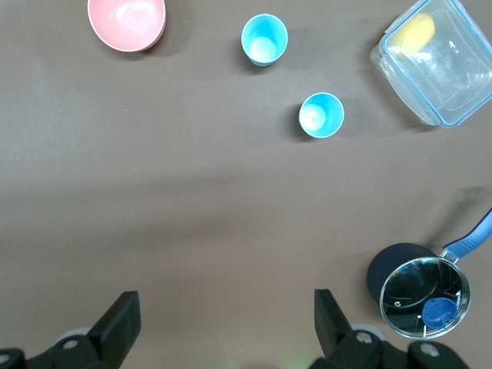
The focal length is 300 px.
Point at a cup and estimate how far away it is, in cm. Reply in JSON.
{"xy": [264, 36], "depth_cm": 55.5}
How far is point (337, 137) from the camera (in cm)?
59.6
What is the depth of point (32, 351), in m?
0.688
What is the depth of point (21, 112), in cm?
59.8
